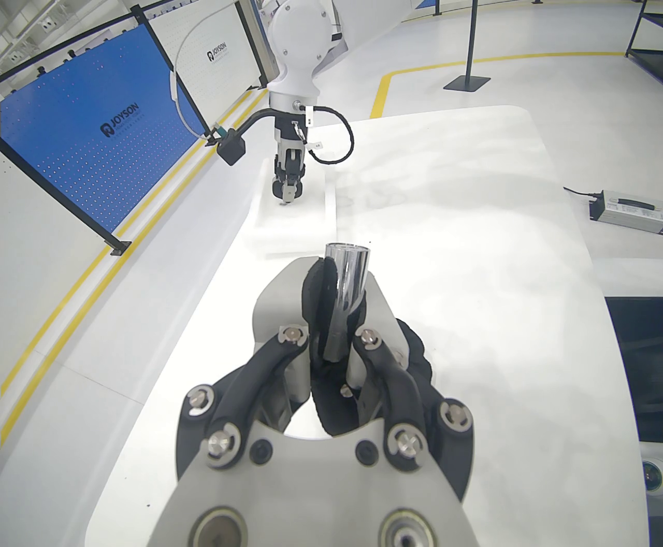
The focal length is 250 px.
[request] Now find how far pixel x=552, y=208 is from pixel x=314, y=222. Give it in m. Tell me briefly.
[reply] roughly 0.39m
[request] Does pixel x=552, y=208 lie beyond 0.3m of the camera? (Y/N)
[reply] Y
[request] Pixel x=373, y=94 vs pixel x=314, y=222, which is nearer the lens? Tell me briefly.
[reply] Pixel x=314, y=222 is nearer the lens.
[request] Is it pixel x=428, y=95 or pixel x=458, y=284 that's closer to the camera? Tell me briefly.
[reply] The nearer one is pixel x=458, y=284.
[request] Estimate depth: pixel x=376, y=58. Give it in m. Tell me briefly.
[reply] It's about 2.90m away.
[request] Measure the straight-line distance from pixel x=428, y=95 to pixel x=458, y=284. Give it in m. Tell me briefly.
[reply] Estimated: 2.38m.
